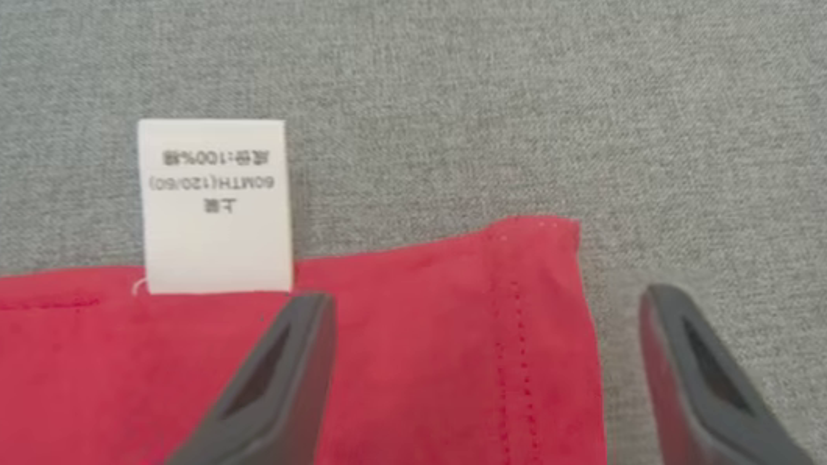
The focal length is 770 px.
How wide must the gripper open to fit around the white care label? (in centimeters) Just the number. 2.6
